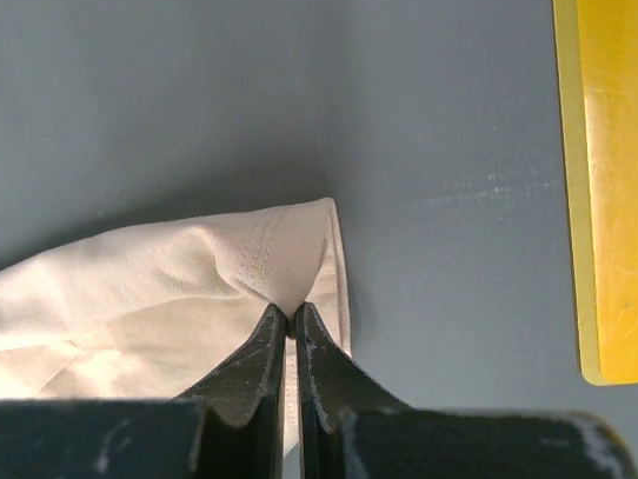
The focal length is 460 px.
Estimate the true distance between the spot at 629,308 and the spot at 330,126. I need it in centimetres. Close to 13.1cm.
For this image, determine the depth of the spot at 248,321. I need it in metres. Looks like 0.192m.
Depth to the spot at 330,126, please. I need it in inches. I'd say 6.6in.
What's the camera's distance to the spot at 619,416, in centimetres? It's about 19.3cm away.
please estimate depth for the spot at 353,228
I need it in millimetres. Roughly 180mm from the viewpoint.
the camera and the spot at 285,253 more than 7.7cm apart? Yes
